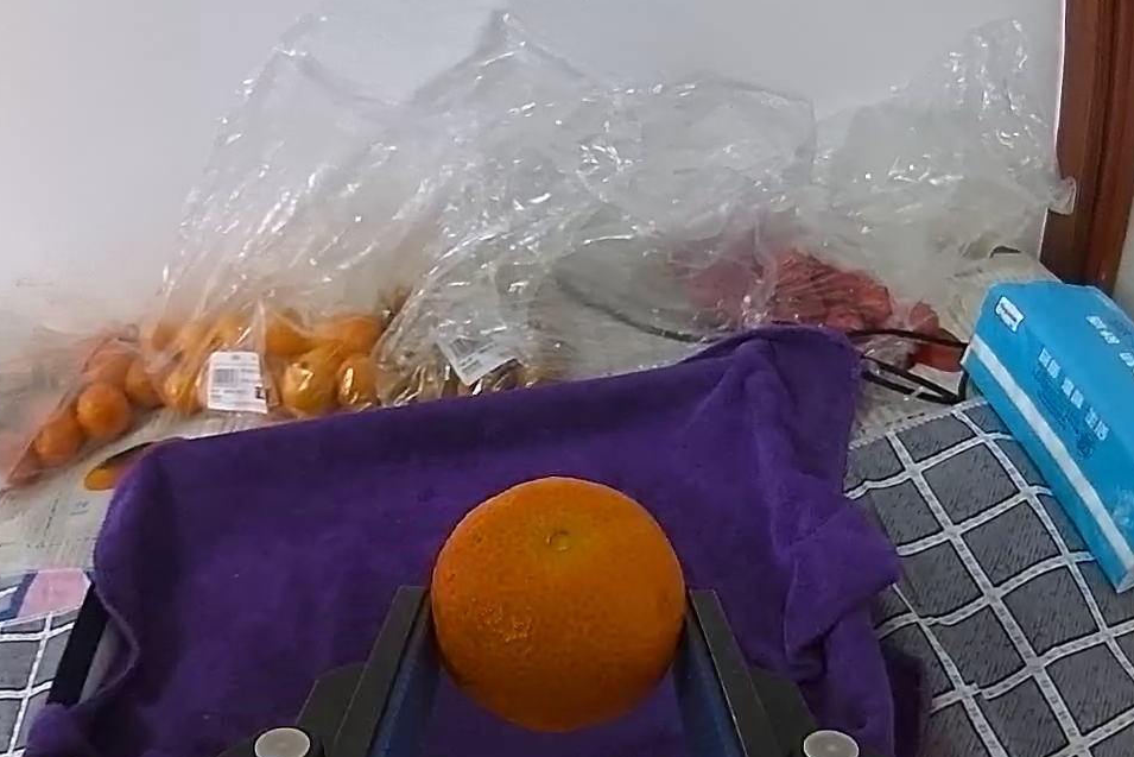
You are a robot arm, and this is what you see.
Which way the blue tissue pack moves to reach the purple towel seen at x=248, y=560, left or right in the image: left.
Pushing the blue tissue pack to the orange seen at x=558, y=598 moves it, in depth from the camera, closer
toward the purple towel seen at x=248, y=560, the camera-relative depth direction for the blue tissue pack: farther
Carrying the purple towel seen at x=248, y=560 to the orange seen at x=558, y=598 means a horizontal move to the right in the frame.
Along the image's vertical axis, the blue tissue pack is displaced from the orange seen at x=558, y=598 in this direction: up.
